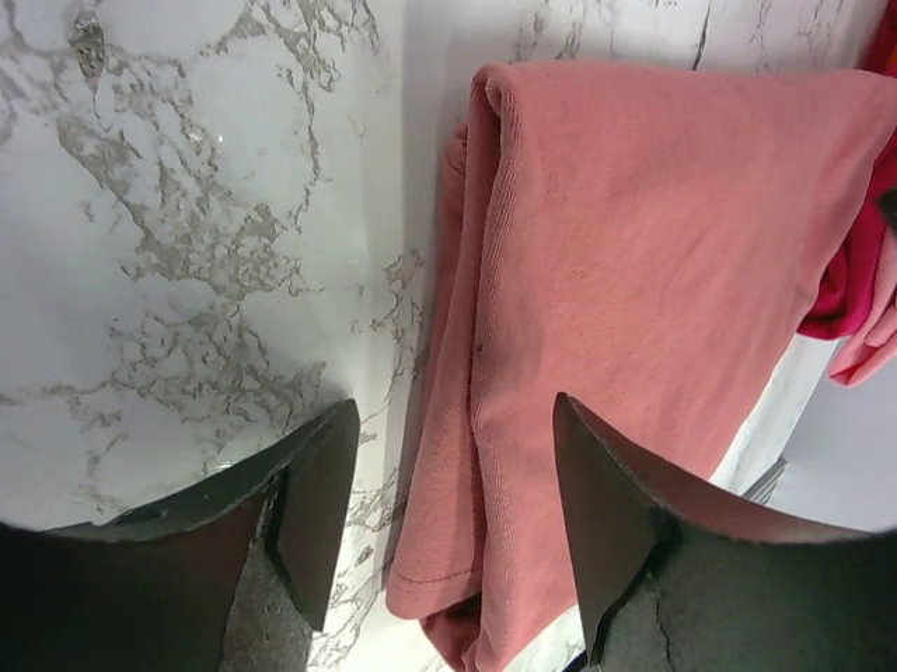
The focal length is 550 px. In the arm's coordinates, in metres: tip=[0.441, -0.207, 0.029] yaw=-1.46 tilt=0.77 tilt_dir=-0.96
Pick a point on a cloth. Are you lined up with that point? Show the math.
Cloth: pixel (646, 220)
Spot straight below the gripper: (444, 402)
Offset right in the picture ~ 0.065 m
Offset up in the picture ~ 0.041 m
Picture right, in the arm's axes = (cos(yaw), sin(yaw)) = (cos(-1.46), sin(-1.46)) = (0.111, -0.994)
Picture up, in the arm's axes = (-sin(yaw), cos(yaw)) = (0.994, 0.111)
Move = offset right * picture right + offset up * picture up = 0.065 * (0.111, -0.994) + 0.041 * (0.994, 0.111) = (0.048, -0.060) m
New position = tip + move = (0.441, -0.207) + (0.048, -0.060) = (0.489, -0.267) m
Length of the move = sqrt(0.048**2 + (-0.060)**2) = 0.077 m
Lined up (within 0.02 m)? 0.077 >= 0.02, so no
